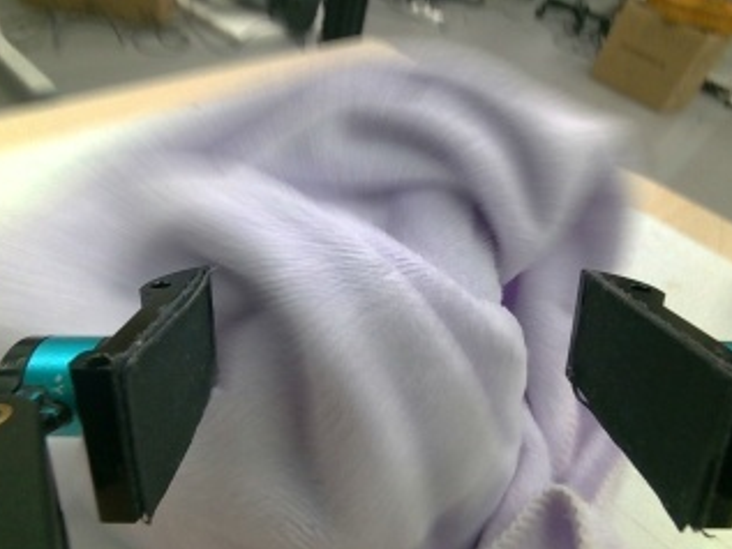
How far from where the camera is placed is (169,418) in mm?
78

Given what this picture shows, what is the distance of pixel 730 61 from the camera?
3.200m

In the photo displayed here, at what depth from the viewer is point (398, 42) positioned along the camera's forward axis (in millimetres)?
2404

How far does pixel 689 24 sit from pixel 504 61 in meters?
0.781

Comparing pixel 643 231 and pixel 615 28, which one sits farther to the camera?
pixel 615 28

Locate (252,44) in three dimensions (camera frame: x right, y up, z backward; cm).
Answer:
(-46.3, 93.8, -202.1)

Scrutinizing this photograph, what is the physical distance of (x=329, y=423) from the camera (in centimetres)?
12.3

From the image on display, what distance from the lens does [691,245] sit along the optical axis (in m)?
0.355

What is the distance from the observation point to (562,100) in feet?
7.631

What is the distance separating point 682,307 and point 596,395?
0.819 ft

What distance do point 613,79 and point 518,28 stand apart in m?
0.743

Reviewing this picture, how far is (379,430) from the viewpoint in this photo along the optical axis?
12.2cm

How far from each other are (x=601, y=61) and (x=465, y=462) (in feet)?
9.513

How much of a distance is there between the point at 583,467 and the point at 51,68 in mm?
1923

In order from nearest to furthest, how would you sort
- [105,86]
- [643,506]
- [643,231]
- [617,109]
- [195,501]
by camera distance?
[195,501]
[643,506]
[643,231]
[105,86]
[617,109]

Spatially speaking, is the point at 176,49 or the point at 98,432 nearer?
the point at 98,432

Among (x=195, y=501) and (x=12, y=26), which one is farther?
(x=12, y=26)

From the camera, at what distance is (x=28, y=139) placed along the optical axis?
0.289m

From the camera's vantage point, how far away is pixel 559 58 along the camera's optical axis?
2.758m

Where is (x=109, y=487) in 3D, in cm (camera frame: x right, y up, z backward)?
(-3.5, -2.9, -6.7)

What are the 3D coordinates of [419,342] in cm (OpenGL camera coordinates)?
(1.4, -1.8, -13.2)

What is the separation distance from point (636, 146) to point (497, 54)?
35.20 inches

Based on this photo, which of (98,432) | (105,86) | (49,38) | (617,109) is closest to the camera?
(98,432)
